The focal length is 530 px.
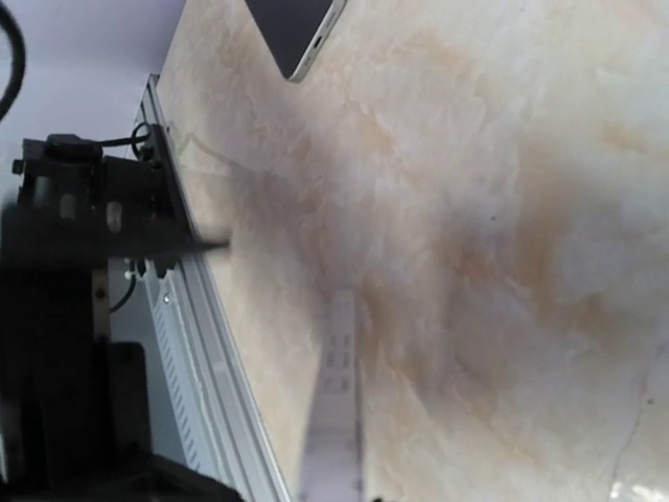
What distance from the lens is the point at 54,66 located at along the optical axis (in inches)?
24.28

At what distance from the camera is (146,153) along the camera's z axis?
0.579m

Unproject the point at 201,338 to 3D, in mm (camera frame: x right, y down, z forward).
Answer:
(-104, 70, 423)

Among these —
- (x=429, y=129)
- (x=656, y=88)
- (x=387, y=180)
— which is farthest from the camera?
(x=387, y=180)

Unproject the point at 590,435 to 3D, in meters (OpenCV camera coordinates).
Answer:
(0.083, 0.058, 0.154)

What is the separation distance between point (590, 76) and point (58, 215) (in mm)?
183

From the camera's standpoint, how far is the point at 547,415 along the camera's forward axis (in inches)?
6.62

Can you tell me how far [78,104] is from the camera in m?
0.673

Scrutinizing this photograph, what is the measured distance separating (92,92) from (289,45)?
0.450 meters

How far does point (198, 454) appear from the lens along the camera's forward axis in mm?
399

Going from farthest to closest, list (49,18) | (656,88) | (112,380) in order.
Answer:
(49,18)
(112,380)
(656,88)

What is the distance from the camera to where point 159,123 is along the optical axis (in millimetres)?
605

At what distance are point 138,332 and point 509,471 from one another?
1.573 ft

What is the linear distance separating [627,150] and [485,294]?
73mm

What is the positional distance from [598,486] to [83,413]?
18.2cm

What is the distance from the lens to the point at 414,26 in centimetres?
24.5

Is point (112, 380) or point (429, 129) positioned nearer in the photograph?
point (112, 380)

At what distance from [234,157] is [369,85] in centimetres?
16.4

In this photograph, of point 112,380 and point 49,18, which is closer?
point 112,380

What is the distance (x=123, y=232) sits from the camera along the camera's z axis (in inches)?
6.19

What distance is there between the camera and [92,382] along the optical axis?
192mm

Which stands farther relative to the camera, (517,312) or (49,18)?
(49,18)

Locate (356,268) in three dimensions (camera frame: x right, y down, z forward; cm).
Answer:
(1.4, 0.8, 26.3)
